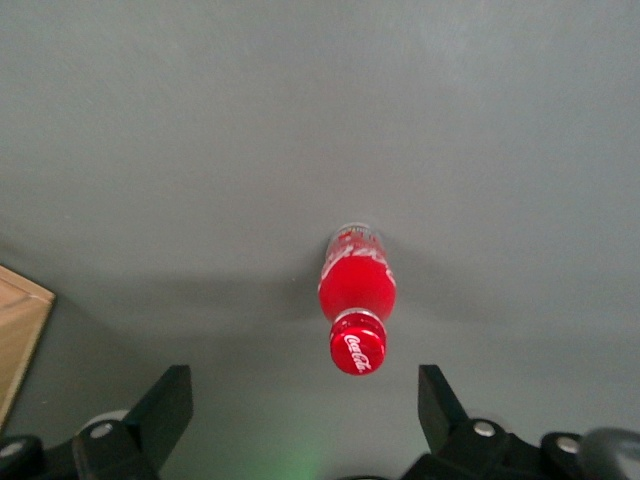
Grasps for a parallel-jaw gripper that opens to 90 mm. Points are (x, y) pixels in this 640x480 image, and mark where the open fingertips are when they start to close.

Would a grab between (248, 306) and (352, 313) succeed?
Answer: No

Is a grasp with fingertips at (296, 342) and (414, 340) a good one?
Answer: Yes

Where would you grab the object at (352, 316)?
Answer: [[310, 324], [403, 318]]

